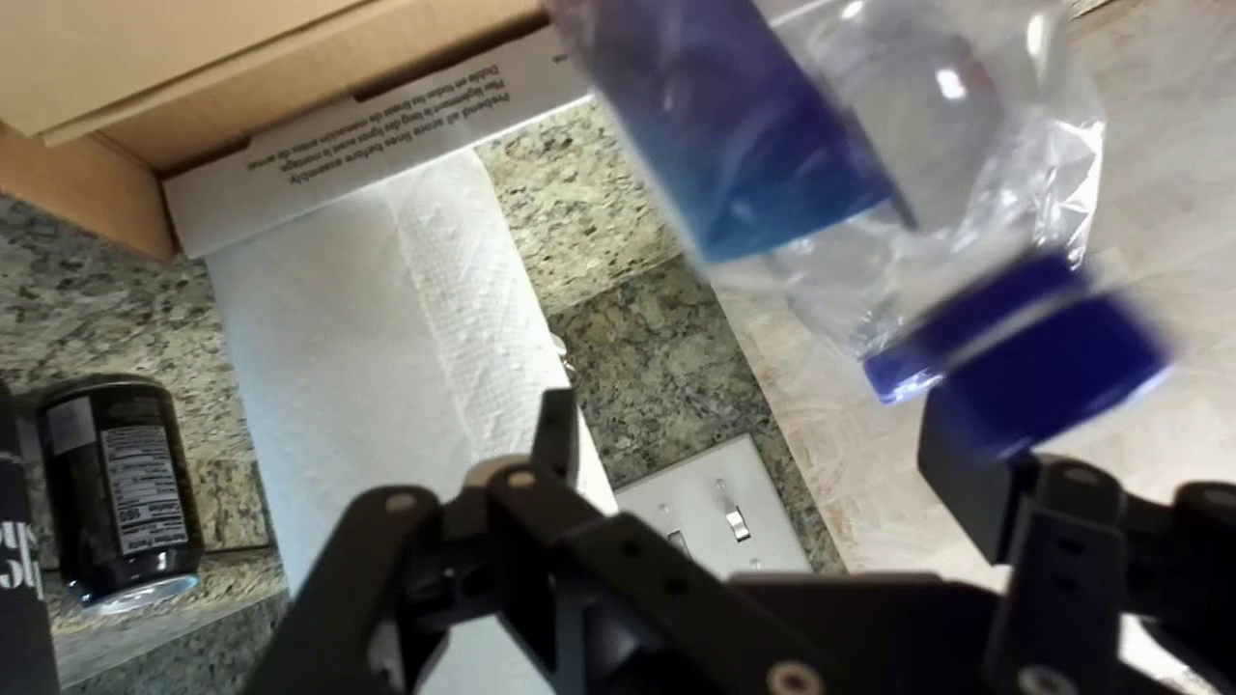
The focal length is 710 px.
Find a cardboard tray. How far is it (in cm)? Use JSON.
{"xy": [227, 213], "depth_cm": 26.3}
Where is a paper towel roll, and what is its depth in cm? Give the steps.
Location: (378, 299)
Edges: (249, 422), (539, 308)
Span in the image = √((539 − 249)² + (422 − 308)²) = 312 px
Actual span ≈ 12.2 cm
Depth = focal length × actual span ÷ span in the image = 710 × 12.2 ÷ 312 = 27.8 cm
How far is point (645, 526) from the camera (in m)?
0.098
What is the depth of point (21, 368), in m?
0.359
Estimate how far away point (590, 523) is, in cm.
9.9
